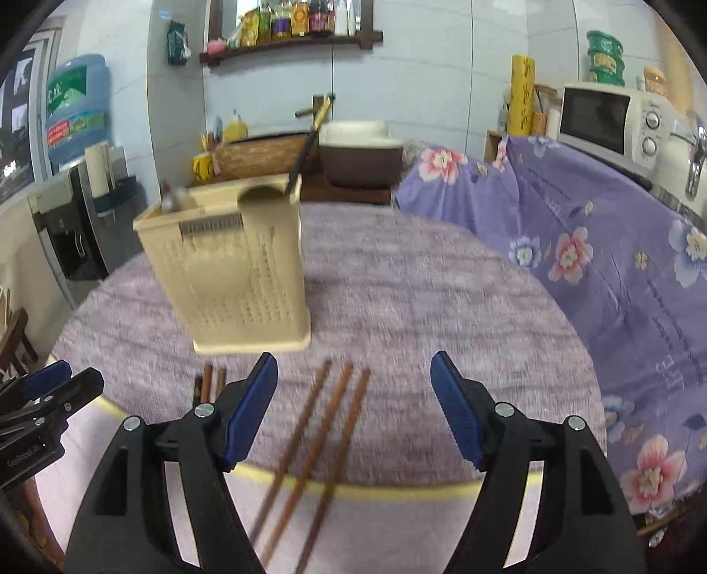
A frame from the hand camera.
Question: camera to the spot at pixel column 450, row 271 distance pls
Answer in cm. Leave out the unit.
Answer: 38.0

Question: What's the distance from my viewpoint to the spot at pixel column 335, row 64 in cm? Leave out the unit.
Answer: 84.4

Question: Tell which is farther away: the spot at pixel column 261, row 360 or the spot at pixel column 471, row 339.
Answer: spot at pixel column 471, row 339

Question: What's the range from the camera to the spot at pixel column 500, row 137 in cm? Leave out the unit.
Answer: 90.5

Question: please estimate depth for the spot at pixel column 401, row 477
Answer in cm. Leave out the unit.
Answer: 16.5

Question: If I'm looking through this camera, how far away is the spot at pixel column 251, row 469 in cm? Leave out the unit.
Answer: 16.6

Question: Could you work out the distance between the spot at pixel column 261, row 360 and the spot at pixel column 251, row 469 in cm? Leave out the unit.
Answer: 13.3

